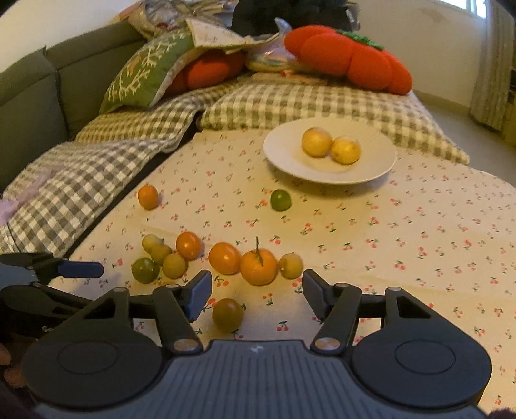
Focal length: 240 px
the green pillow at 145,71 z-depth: 19.5 inches.
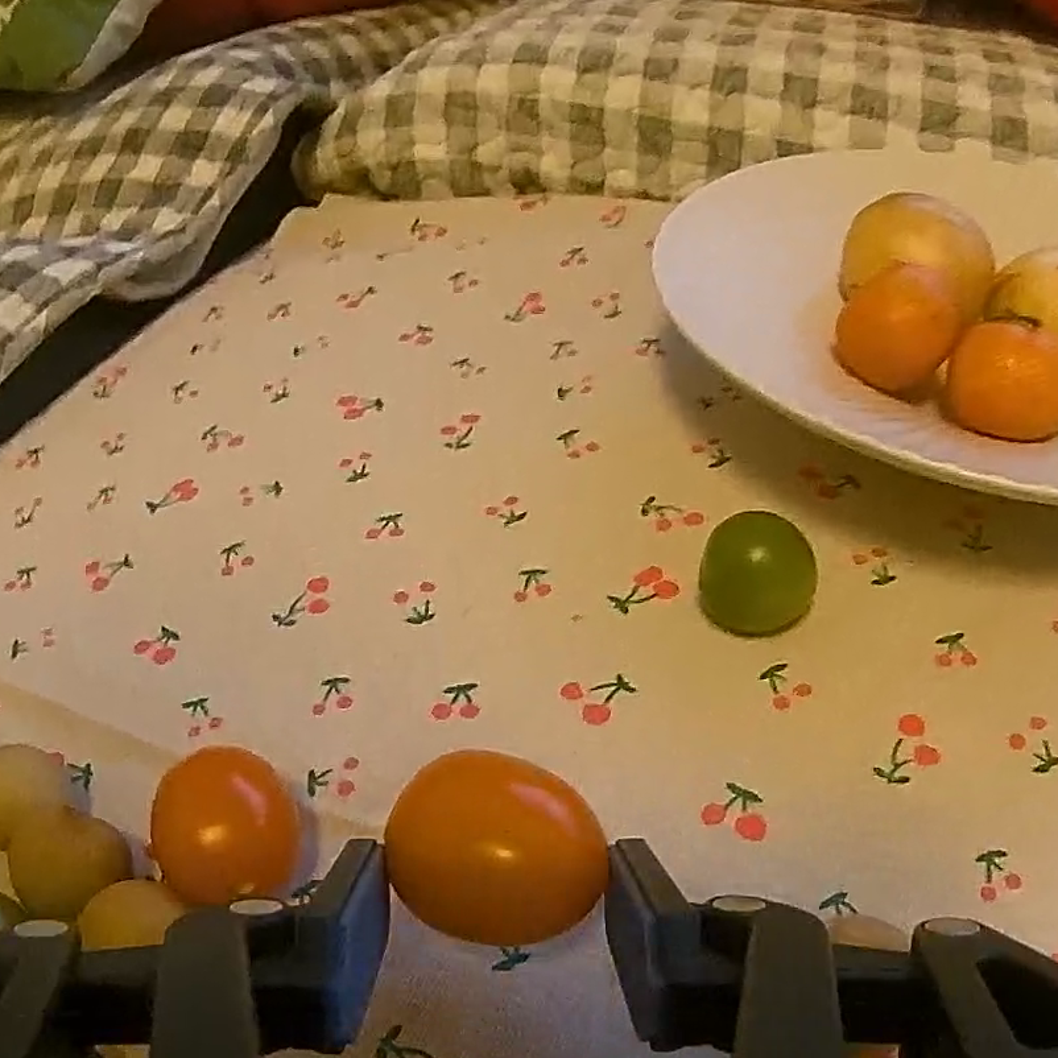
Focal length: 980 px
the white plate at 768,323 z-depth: 10.9 inches.
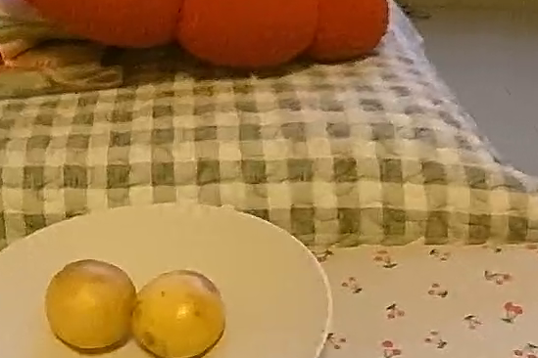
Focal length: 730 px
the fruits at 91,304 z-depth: 15.6 inches.
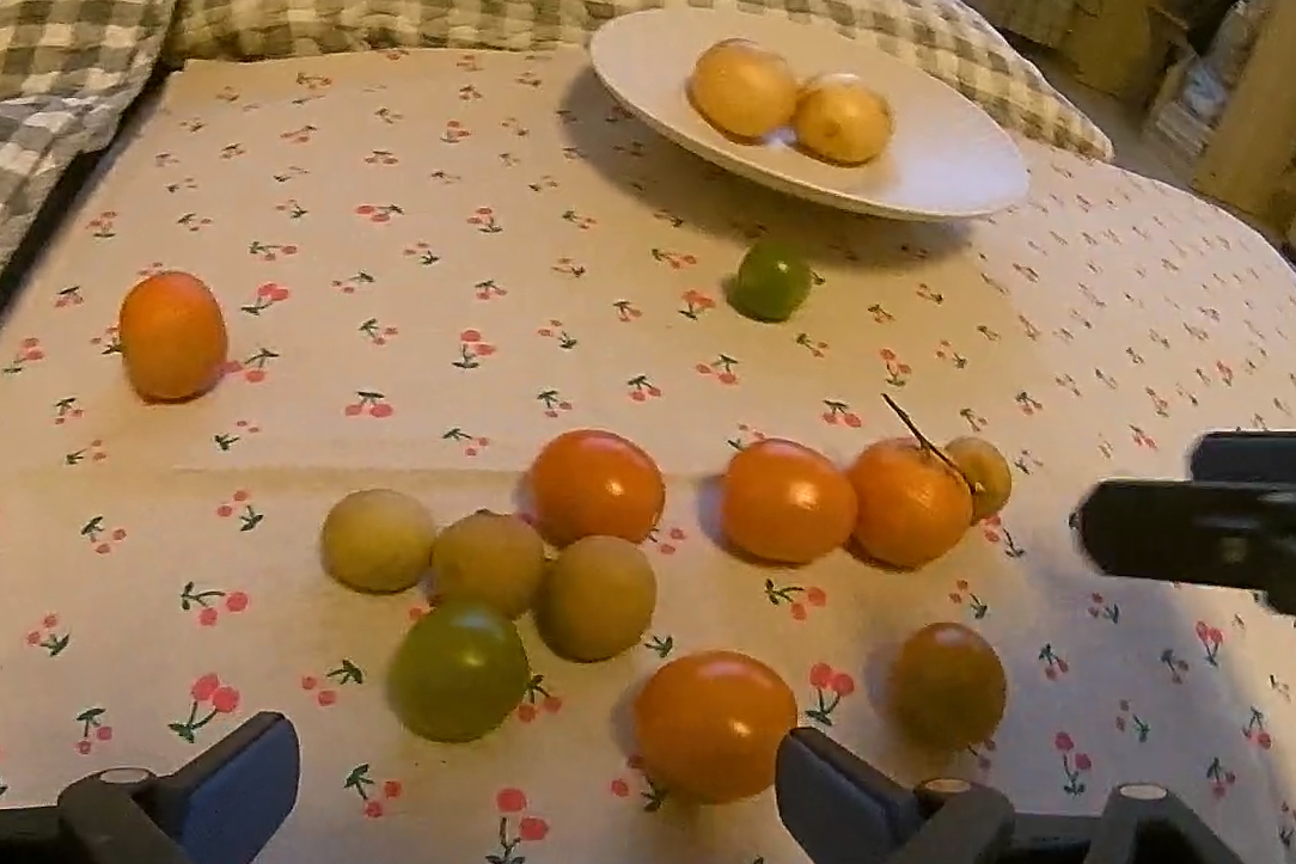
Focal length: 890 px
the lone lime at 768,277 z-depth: 11.9 inches.
